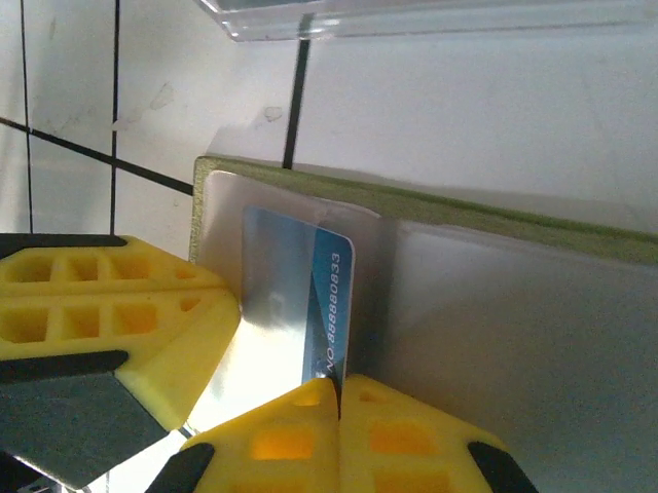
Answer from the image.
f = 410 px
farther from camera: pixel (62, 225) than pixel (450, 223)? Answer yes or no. yes
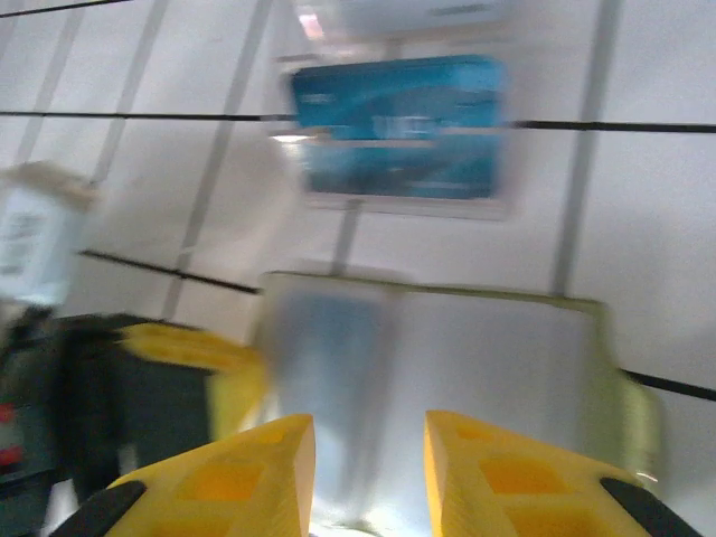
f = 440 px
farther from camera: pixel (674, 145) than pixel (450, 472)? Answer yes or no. yes
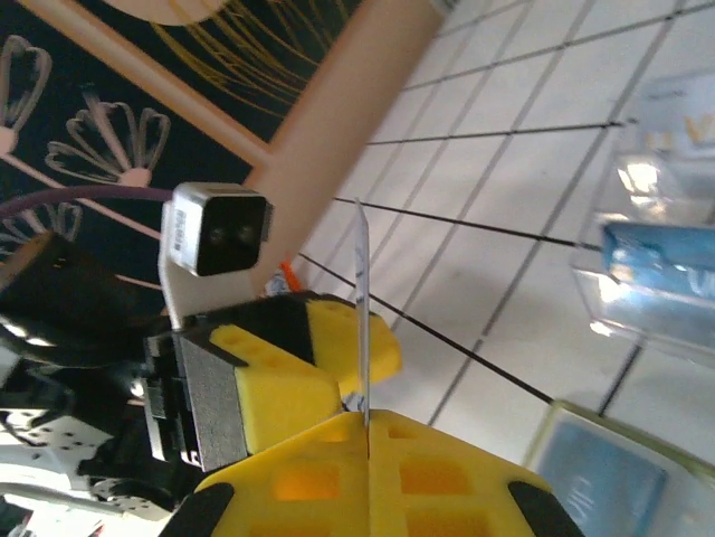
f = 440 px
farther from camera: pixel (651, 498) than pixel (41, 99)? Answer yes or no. no
